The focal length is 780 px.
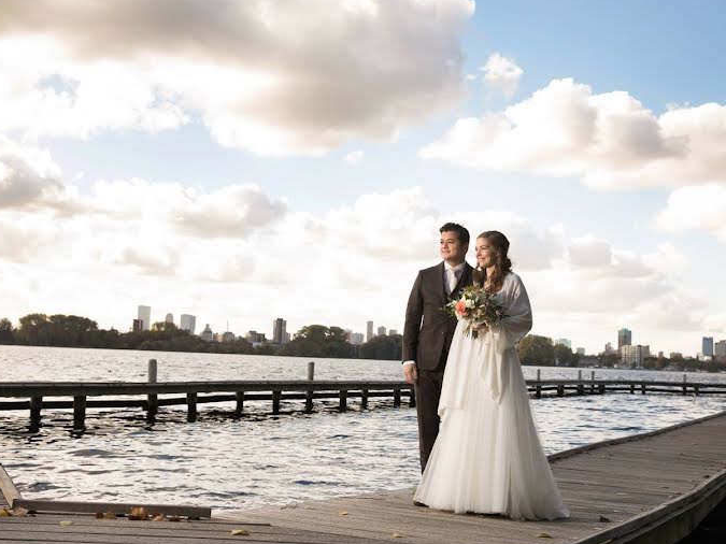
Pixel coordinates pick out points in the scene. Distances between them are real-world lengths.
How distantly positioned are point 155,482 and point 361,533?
8.81 metres

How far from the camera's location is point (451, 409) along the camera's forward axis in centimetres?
643

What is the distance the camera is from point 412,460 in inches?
675

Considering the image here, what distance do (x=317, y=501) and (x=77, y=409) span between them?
1742cm

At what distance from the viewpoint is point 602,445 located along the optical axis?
12984mm

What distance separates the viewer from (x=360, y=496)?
293 inches

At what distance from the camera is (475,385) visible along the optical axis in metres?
6.36

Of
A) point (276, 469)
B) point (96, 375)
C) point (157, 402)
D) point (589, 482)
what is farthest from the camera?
point (96, 375)

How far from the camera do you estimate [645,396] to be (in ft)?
196

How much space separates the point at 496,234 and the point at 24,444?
15.9 m

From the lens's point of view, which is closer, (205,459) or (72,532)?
(72,532)

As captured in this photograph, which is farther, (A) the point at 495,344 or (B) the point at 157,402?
(B) the point at 157,402

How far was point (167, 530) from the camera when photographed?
202 inches

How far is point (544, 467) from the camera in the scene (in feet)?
20.8

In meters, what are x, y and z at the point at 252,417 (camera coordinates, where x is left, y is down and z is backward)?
(4.05, 5.35, -28.67)

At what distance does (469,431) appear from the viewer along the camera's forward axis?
6274 mm

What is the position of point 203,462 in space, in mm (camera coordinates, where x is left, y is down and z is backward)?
(3235, 3888, -15957)

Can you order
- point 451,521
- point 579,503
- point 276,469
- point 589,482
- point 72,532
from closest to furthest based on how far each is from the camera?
point 72,532 → point 451,521 → point 579,503 → point 589,482 → point 276,469

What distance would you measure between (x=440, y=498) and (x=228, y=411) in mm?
25462

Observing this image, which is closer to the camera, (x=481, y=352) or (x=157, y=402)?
(x=481, y=352)

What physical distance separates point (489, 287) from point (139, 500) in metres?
7.42

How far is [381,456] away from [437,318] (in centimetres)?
1137

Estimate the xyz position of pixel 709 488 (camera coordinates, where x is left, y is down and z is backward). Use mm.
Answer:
(-4155, 2601, -9239)
